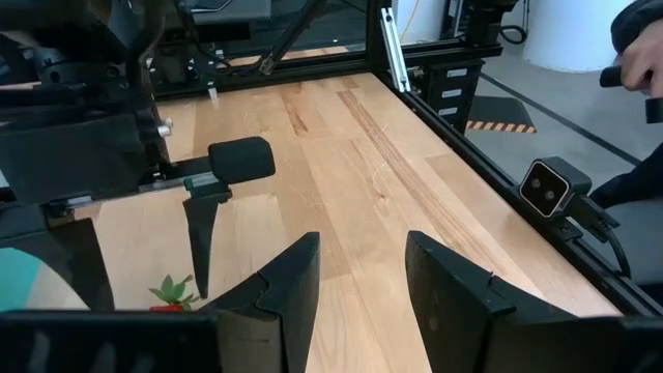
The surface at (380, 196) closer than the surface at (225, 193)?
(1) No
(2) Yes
1
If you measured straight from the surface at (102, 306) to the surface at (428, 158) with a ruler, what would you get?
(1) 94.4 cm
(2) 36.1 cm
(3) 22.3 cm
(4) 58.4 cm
2
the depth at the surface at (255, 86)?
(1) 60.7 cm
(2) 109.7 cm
1
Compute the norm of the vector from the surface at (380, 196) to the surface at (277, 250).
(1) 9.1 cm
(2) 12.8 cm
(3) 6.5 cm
2
